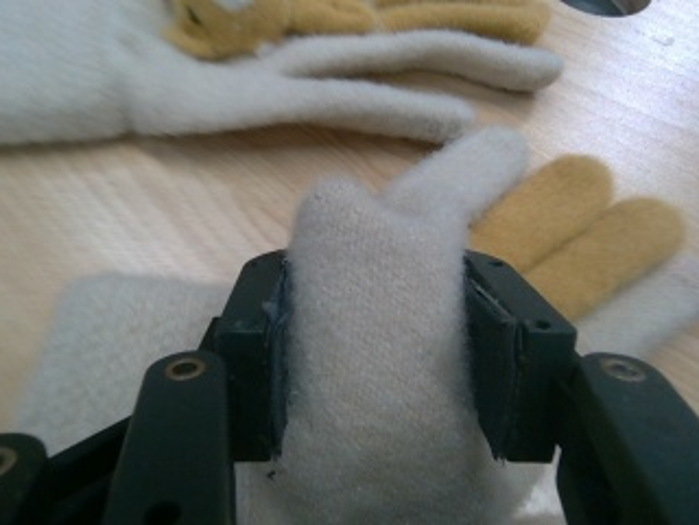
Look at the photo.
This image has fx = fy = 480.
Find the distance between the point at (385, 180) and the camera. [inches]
Roughly 5.9 inches.

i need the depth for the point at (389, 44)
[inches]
6.0 inches.

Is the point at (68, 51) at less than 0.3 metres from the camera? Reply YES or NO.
YES

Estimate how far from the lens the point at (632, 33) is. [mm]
Its depth is about 196 millimetres.

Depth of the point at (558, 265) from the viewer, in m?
It's about 0.119 metres away.

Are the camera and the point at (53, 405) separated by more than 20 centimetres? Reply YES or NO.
NO

